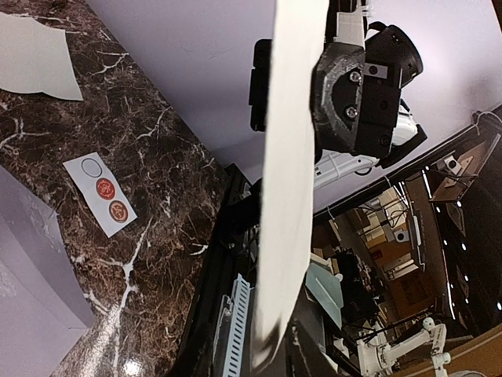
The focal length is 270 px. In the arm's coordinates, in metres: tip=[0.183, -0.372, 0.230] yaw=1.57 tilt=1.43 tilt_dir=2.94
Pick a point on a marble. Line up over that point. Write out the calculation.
Marble: pixel (136, 275)
Where the gripper would land: (58, 360)
Gap right in the image ≈ 0.060 m
Gap up in the image ≈ 0.142 m
Image right, in the arm's axes = (cos(yaw), sin(yaw)) = (cos(1.57), sin(1.57)) = (0.001, 1.000)
Image up, in the arm's axes = (-sin(yaw), cos(yaw)) = (-1.000, 0.001)
Move = gap right × image right + gap up × image up = 0.060 × (0.001, 1.000) + 0.142 × (-1.000, 0.001) = (-0.142, 0.060) m
Target = tip + move = (0.183, -0.372) + (-0.142, 0.060) = (0.041, -0.312) m
Length of the move = √((-0.142)² + 0.060²) = 0.154 m
Lined up before the move (within 0.02 m)? 0.154 ≥ 0.02, so no
